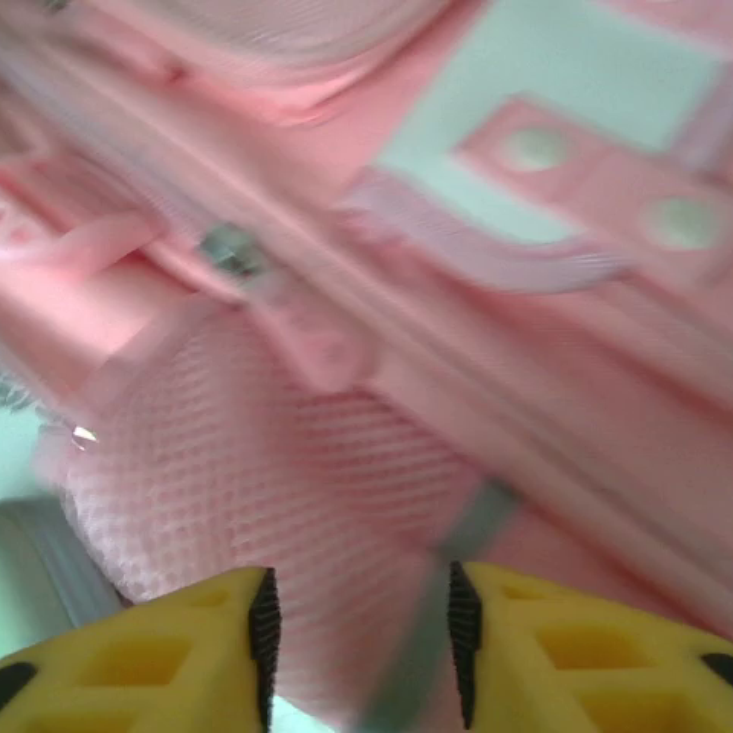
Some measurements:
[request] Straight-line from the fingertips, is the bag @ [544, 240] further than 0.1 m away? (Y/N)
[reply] N
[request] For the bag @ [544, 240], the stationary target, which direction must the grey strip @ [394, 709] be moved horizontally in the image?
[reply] right
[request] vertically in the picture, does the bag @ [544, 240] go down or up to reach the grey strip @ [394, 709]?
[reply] down
